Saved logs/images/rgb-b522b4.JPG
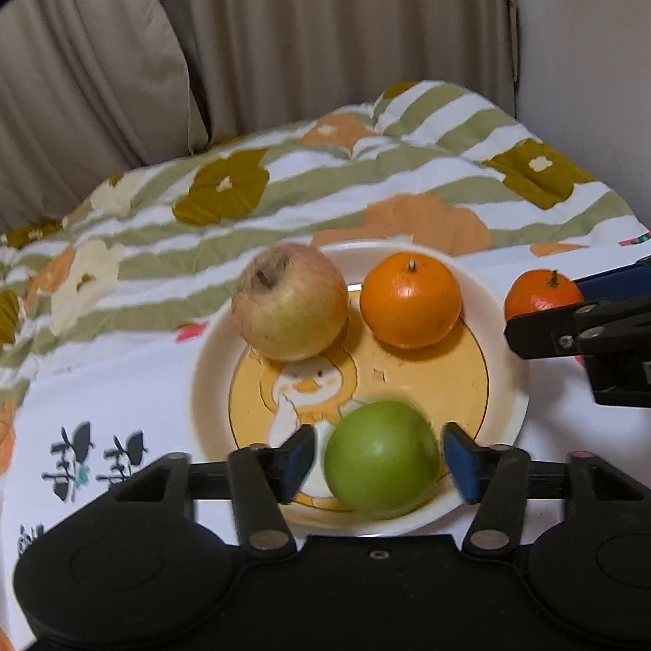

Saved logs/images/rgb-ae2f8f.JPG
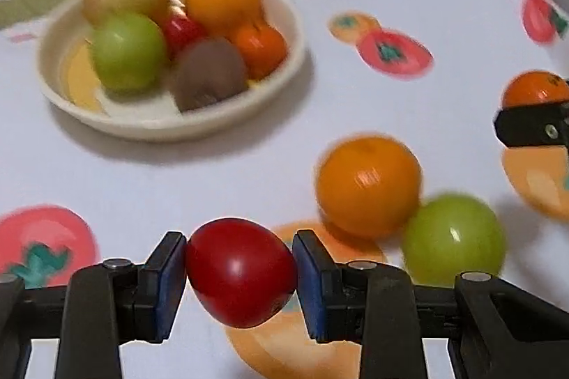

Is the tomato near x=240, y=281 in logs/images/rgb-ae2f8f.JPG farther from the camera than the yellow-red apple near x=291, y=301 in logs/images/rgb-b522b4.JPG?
No.

